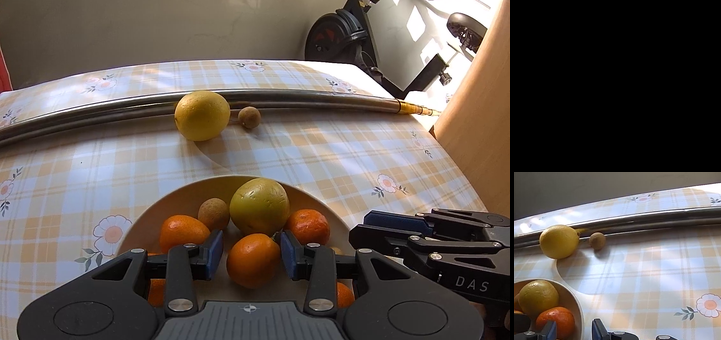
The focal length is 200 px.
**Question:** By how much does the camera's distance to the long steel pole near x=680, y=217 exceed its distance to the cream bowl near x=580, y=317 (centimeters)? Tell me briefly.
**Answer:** By about 11.7 centimetres.

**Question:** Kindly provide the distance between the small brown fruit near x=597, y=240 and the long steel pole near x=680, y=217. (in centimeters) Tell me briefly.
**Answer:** approx 13.4 centimetres

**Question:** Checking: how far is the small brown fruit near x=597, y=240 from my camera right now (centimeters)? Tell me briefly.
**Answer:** Around 31.7 centimetres.

